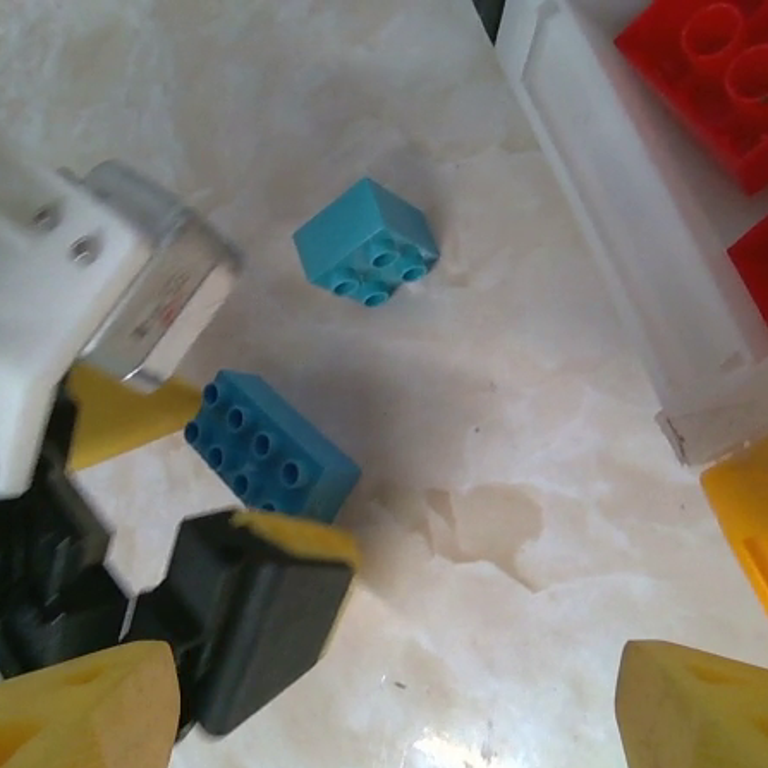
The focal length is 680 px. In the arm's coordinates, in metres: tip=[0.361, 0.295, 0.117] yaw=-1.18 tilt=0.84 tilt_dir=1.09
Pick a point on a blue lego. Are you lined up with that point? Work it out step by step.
Blue lego: pixel (368, 244)
Spot straight below the gripper: (625, 602)
Error right in the image ≈ -0.059 m
Error up in the image ≈ 0.102 m
Image right, in the arm's axes = (cos(yaw), sin(yaw)) = (cos(-1.18), sin(-1.18)) = (0.381, -0.925)
Image up, in the arm's axes = (-sin(yaw), cos(yaw)) = (0.925, 0.381)
Move = error right * image right + error up * image up = -0.059 * (0.381, -0.925) + 0.102 * (0.925, 0.381) = (0.072, 0.093) m
New position = tip + move = (0.361, 0.295) + (0.072, 0.093) = (0.433, 0.388) m
Length of the move = sqrt(0.072^2 + 0.093^2) = 0.118 m
Lined up (within 0.02 m)? 0.118 >= 0.02, so no
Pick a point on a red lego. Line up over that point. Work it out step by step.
Red lego: pixel (761, 76)
Spot straight below the gripper: (625, 602)
Error right in the image ≈ 0.044 m
Error up in the image ≈ 0.118 m
Image right, in the arm's axes = (cos(yaw), sin(yaw)) = (cos(-1.18), sin(-1.18)) = (0.381, -0.925)
Image up, in the arm's axes = (-sin(yaw), cos(yaw)) = (0.925, 0.381)
Move = error right * image right + error up * image up = 0.044 * (0.381, -0.925) + 0.118 * (0.925, 0.381) = (0.126, 0.004) m
New position = tip + move = (0.361, 0.295) + (0.126, 0.004) = (0.487, 0.299) m
Length of the move = sqrt(0.126^2 + 0.004^2) = 0.126 m
Lined up before the move (within 0.02 m)? 0.126 >= 0.02, so no
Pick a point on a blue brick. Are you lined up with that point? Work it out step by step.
Blue brick: pixel (277, 463)
Spot straight below the gripper: (625, 602)
Error right in the image ≈ -0.105 m
Error up in the image ≈ 0.041 m
Image right, in the arm's axes = (cos(yaw), sin(yaw)) = (cos(-1.18), sin(-1.18)) = (0.381, -0.925)
Image up, in the arm's axes = (-sin(yaw), cos(yaw)) = (0.925, 0.381)
Move = error right * image right + error up * image up = -0.105 * (0.381, -0.925) + 0.041 * (0.925, 0.381) = (-0.002, 0.113) m
New position = tip + move = (0.361, 0.295) + (-0.002, 0.113) = (0.359, 0.408) m
Length of the move = sqrt((-0.002)^2 + 0.113^2) = 0.113 m
Lined up (within 0.02 m)? 0.113 >= 0.02, so no
